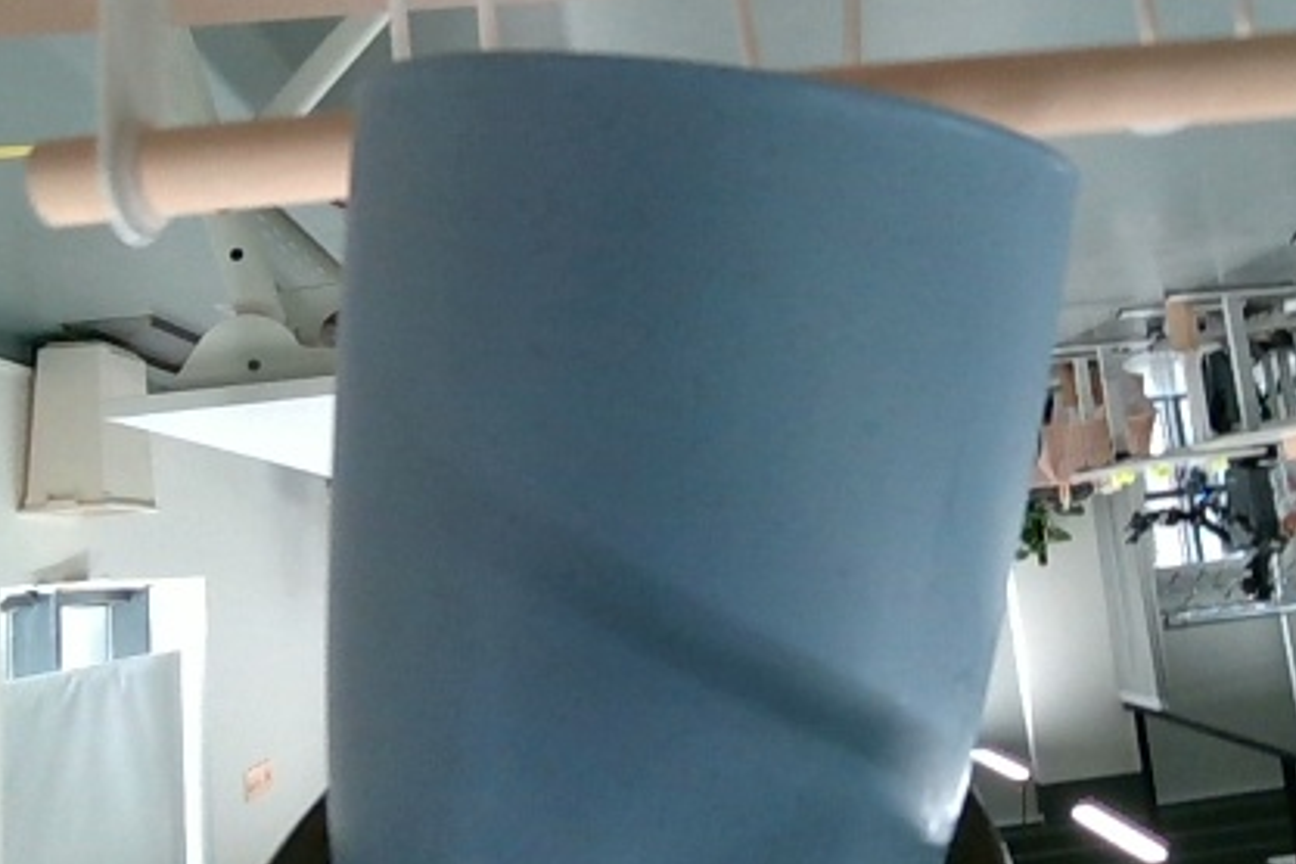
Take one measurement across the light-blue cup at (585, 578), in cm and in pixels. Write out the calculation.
Actual size ≈ 5.9 cm
Opposite edges: (331, 564), (1001, 603)
Apparent size = √((1001 − 331)² + (603 − 564)²) = 671 px
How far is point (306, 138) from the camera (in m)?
0.185
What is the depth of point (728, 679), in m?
0.094
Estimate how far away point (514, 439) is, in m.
0.090
